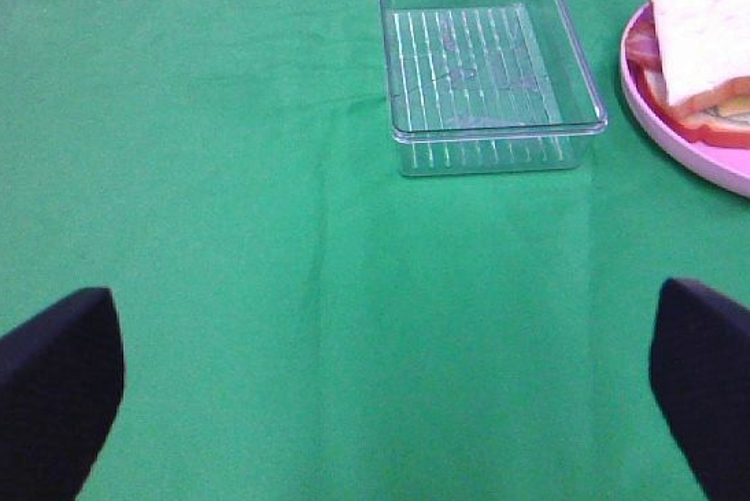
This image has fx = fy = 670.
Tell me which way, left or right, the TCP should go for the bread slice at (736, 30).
right
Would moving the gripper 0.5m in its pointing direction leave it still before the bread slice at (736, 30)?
No.
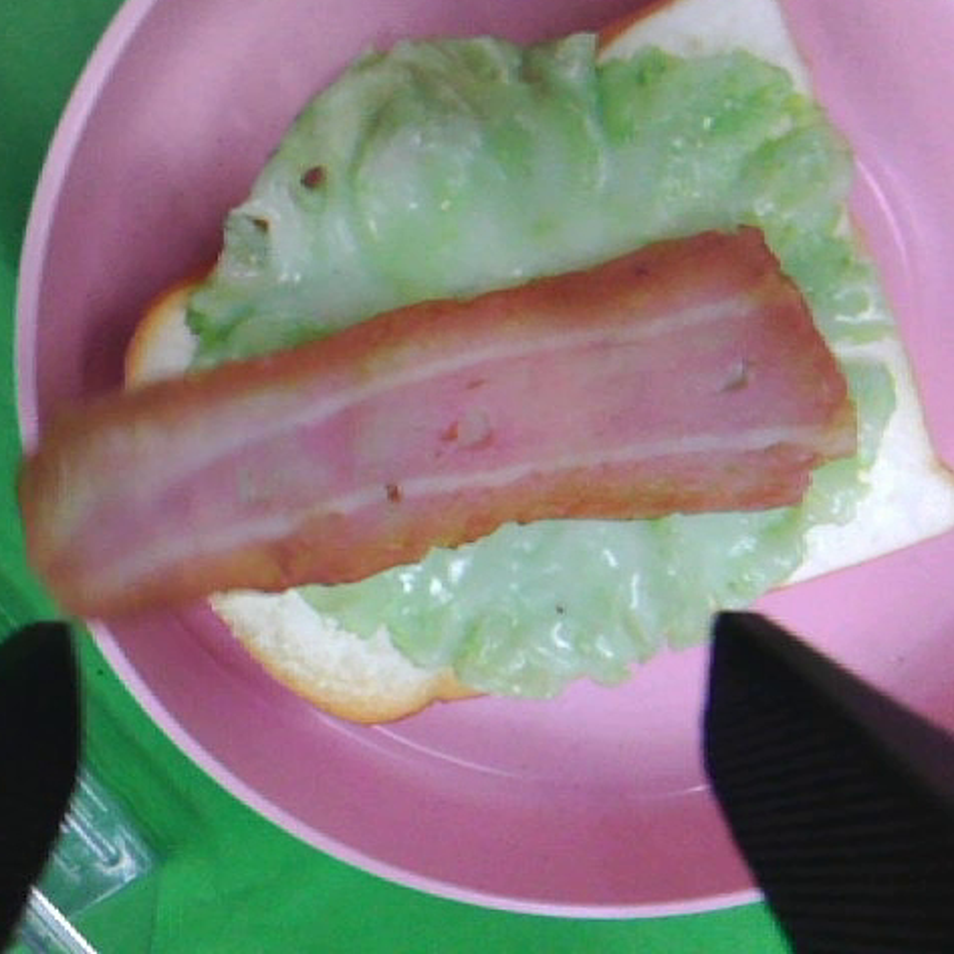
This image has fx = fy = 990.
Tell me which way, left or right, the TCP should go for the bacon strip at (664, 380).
right
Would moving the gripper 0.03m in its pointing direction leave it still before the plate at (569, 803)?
Yes.
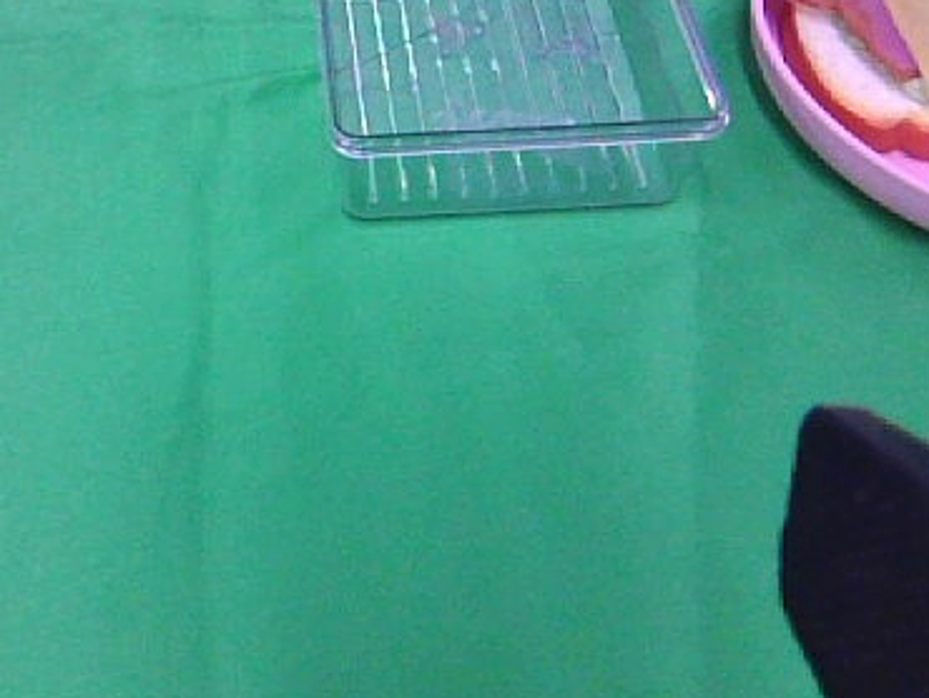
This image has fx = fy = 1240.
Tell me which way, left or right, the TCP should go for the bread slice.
right
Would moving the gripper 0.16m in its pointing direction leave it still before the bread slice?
Yes.
